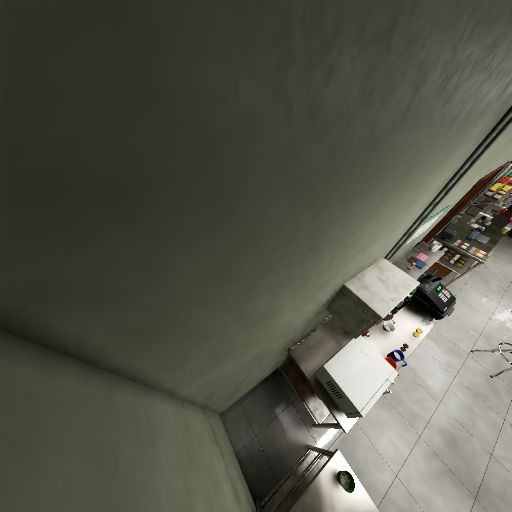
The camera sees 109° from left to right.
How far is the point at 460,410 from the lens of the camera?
2.16m

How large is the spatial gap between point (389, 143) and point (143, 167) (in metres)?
0.51

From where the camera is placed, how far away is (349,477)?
116.5cm

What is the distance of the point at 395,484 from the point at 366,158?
2.99m

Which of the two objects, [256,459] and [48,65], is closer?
[48,65]

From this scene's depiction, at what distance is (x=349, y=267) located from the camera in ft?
3.26

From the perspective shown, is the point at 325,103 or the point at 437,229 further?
the point at 437,229

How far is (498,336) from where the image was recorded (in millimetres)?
2805

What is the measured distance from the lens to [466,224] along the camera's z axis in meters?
3.30

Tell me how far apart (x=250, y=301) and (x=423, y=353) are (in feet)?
11.14

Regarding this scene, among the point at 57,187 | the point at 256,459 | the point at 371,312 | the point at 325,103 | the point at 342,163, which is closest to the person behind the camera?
the point at 57,187

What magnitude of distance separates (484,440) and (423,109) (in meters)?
3.56

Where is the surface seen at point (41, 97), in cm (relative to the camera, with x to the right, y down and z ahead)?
(-15.0, -11.1, 12.6)

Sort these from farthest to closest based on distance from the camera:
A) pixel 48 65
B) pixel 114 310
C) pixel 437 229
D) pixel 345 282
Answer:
pixel 437 229 → pixel 345 282 → pixel 114 310 → pixel 48 65

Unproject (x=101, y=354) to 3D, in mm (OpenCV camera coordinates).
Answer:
(-280, 178, 327)

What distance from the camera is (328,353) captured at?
170.6cm

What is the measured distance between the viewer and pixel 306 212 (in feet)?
1.33

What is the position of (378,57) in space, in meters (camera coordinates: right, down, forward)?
(0.174, -0.282, 0.257)

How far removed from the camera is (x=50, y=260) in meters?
0.19

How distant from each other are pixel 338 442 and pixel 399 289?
193.2 cm

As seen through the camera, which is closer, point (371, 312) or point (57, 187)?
point (57, 187)

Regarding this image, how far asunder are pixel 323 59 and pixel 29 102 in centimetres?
28.5

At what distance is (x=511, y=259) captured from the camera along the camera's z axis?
4024 millimetres
